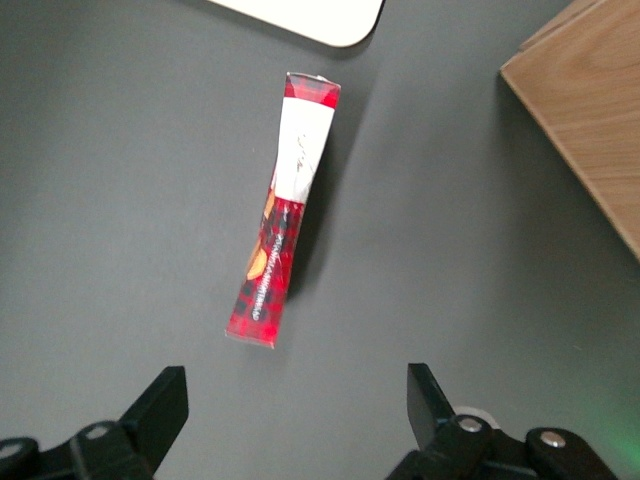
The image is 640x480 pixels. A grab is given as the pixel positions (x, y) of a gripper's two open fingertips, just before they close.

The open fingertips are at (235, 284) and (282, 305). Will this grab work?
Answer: No

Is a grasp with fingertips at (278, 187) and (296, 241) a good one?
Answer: No

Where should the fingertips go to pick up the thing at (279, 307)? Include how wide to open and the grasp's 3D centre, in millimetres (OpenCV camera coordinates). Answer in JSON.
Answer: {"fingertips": [[260, 207], [315, 222]], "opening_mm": 46, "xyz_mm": [-28, -25, 314]}

